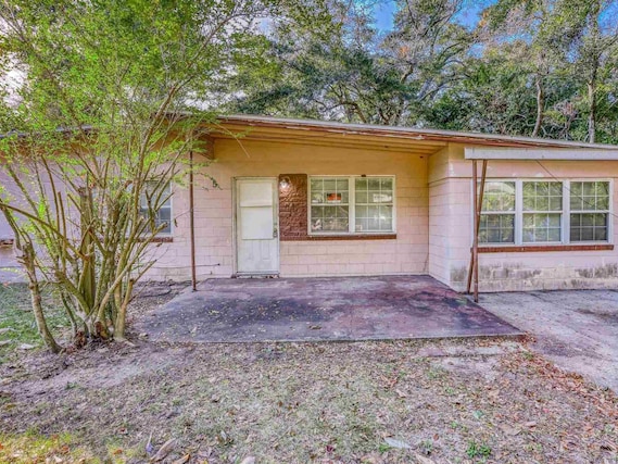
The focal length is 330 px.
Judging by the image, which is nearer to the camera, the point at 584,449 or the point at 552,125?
the point at 584,449

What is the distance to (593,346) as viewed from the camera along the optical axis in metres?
3.11

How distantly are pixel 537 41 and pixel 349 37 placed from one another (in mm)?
5490

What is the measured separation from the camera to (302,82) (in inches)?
415

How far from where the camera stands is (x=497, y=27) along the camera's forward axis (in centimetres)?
1000

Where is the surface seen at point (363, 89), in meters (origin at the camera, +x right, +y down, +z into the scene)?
(1.88, -4.87, 11.12)

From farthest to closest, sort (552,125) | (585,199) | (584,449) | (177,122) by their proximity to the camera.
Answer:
(552,125) → (585,199) → (177,122) → (584,449)

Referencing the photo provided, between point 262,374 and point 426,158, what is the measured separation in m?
5.32

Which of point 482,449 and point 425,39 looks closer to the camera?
point 482,449

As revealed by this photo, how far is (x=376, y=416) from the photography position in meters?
2.12

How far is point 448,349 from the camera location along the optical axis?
3.13 m

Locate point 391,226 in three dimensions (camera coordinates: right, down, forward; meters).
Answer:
(1.68, -0.11, 6.55)

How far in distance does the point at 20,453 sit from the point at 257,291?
3617 millimetres

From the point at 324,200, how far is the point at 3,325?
496 centimetres

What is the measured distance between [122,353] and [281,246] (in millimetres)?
3703

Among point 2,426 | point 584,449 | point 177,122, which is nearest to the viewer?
point 584,449

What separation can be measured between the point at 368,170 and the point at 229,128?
2.72 m

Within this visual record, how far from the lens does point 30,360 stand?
307 centimetres

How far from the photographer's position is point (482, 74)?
1098cm

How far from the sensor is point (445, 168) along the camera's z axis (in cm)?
543

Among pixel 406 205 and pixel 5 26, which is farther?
pixel 406 205

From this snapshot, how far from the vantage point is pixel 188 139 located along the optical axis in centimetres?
393

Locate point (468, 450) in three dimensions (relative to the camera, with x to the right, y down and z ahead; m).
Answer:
(0.89, 1.22, 1.78)
